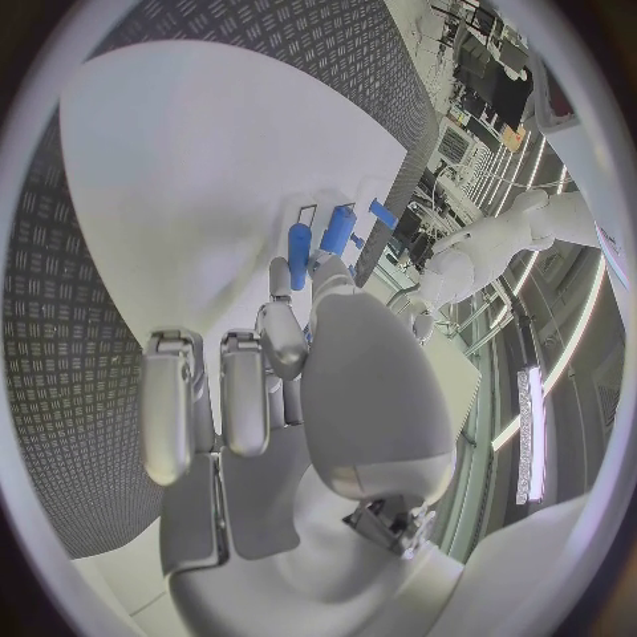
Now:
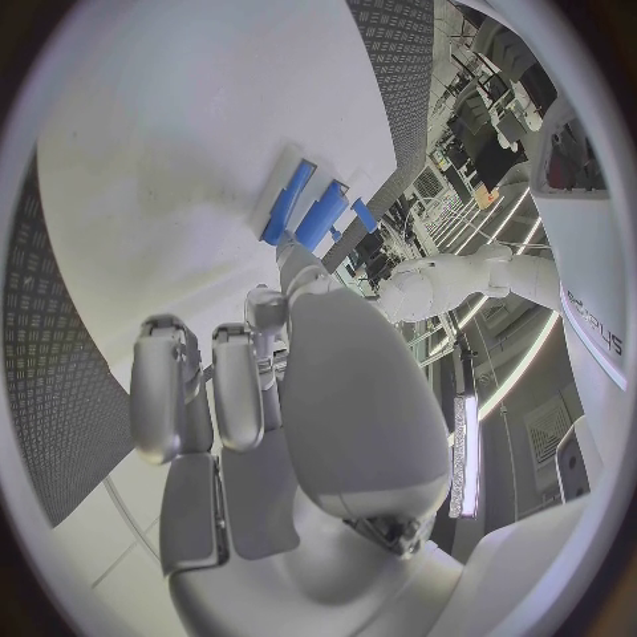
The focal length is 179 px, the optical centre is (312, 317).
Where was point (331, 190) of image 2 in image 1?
[336, 216]
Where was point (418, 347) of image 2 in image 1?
[478, 322]
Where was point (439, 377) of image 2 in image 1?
[504, 350]
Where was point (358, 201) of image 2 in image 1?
[374, 202]
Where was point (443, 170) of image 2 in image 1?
[465, 125]
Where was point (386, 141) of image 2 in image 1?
[383, 138]
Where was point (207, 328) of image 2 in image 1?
hidden
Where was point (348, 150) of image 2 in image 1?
[345, 170]
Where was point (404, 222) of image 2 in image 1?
[432, 198]
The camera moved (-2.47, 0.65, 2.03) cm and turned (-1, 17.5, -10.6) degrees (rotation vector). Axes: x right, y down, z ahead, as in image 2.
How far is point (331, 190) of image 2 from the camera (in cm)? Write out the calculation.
In image 1: (336, 216)
Lens distortion: too large to triangulate
Depth by eye ≈ 12.3 cm
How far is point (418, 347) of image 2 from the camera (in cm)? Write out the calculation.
In image 1: (478, 322)
Lens distortion: too large to triangulate
Depth by eye ≈ 236.9 cm
